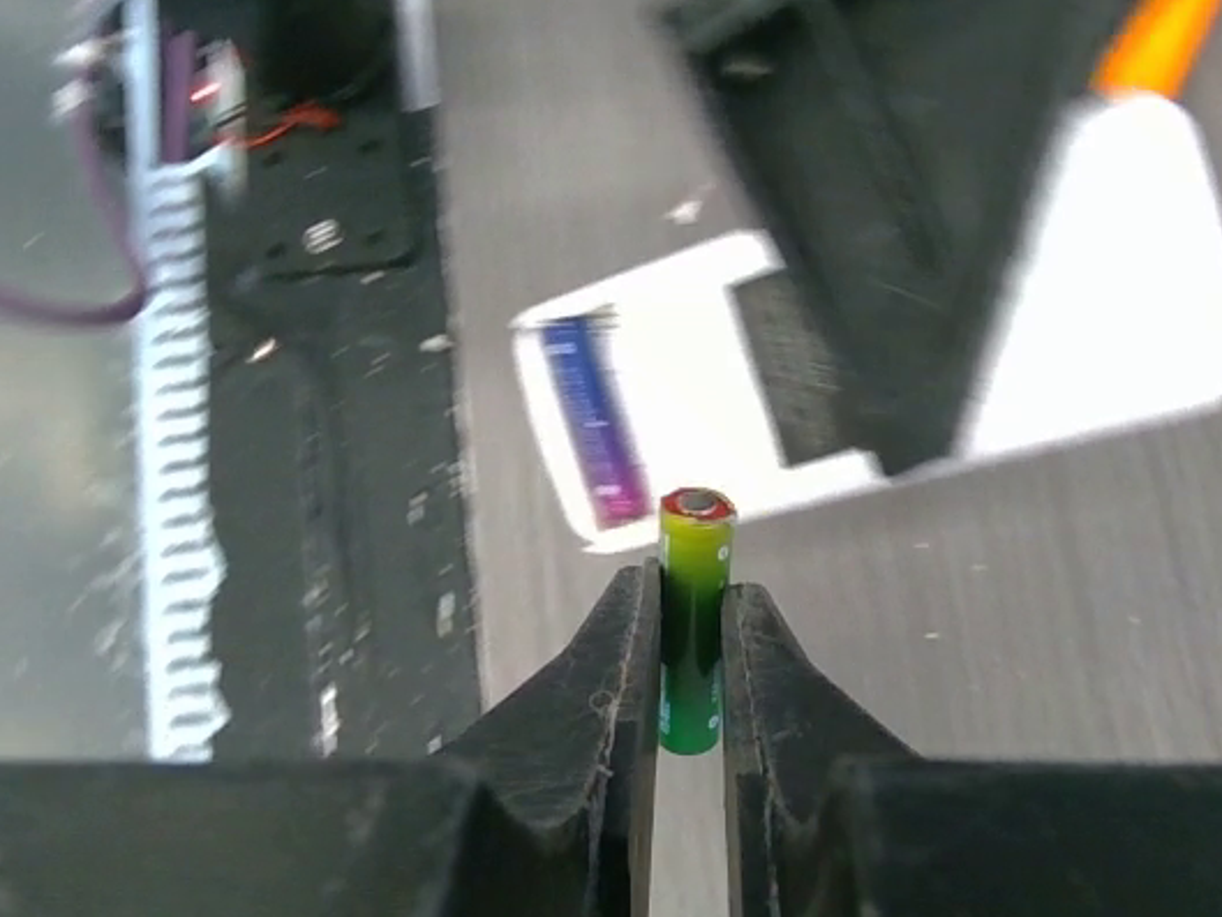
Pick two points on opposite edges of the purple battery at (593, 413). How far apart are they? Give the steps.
Actual size ≈ 4.3 cm
Endpoints: (567, 320), (625, 522)
Apparent size = sqrt((625 - 567)^2 + (522 - 320)^2) = 210 px
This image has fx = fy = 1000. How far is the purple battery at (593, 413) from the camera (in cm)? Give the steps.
Distance = focal length * actual size / apparent size = 1000 * 4.3 / 210 = 20.5 cm
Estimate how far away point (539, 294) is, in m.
0.407
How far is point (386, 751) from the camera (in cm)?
37.7
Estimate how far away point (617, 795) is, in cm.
7.3
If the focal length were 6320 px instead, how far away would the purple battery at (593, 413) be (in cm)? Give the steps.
Distance = focal length * actual size / apparent size = 6320 * 4.3 / 210 = 129.4 cm
